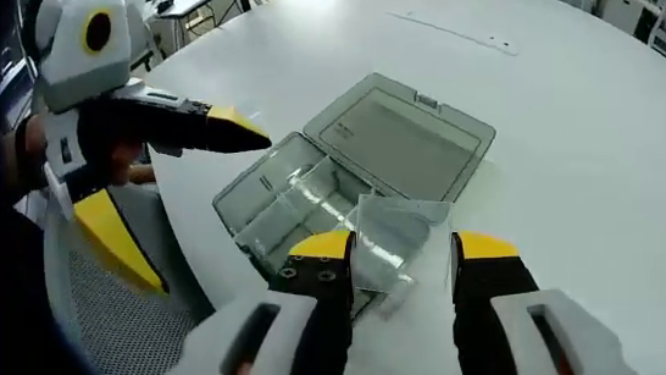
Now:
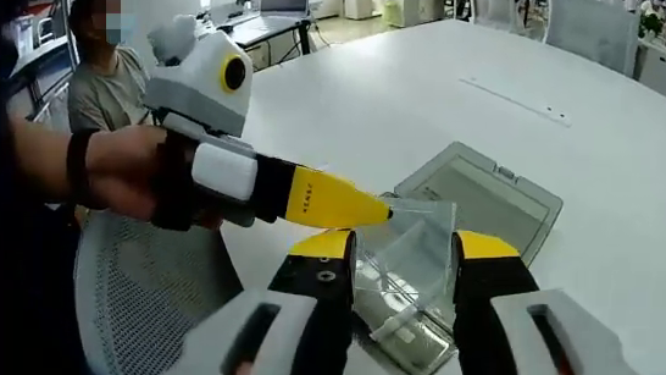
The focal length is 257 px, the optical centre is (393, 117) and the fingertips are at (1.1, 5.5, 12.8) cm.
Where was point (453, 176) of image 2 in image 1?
[372, 110]
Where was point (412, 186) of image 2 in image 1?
[324, 124]
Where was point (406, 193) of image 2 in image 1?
[317, 132]
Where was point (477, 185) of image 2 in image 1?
[402, 118]
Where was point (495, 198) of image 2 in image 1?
[421, 131]
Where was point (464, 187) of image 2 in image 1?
[384, 121]
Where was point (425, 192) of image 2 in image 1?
[337, 129]
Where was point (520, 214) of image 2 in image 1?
[449, 147]
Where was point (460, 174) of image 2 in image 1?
[383, 107]
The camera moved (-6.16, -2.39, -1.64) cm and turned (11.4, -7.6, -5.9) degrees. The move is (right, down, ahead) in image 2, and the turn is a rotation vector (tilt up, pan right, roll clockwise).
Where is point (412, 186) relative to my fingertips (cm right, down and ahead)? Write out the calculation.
In image 1: (324, 124)
Lens distortion: small
Corrected for the turn = (324, 124) rotated by (-11.4, 7.6, 5.9) degrees = (355, 170)
Disparity in x = 355 − 412 = -57 px
Pixels from centre = 355 − 393 = -38 px
Depth = (focal length × move right − pixels from centre × move ahead) / disparity = (257 × (-6.16) − (-38) × (-1.64)) / (-57) = (-1583.12 − 62.32) / (-57) = -1645.44 / (-57) = 28.9 cm
Right of the camera ≈ 2.2 cm
Down from the camera ≈ 7.9 cm
Offset = (right, down, depth) − fingertips = (2.2, 7.9, 28.9) − (1.1, 5.5, 12.8) = (1.1, 2.4, 16.1) cm
Is that point where the fingertips would close? no
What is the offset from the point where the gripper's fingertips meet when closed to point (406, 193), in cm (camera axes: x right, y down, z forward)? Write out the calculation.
In image 1: (317, 132)
Lens distortion: small
Corrected for the turn = (317, 132) rotated by (-11.4, 7.6, 5.9) degrees = (348, 177)
Disparity in x = 348 − 406 = -58 px
Pixels from centre = 348 − 393 = -45 px
Depth = (focal length × move right − pixels from centre × move ahead) / disparity = (257 × (-6.16) − (-45) × (-1.64)) / (-58) = (-1583.12 − 73.8) / (-58) = -1656.92 / (-58) = 28.6 cm
Right of the camera ≈ 1.5 cm
Down from the camera ≈ 8.8 cm
Offset = (right, down, depth) − fingertips = (1.5, 8.8, 28.6) − (1.1, 5.5, 12.8) = (0.4, 3.3, 15.8) cm
Is that point where the fingertips would close? no
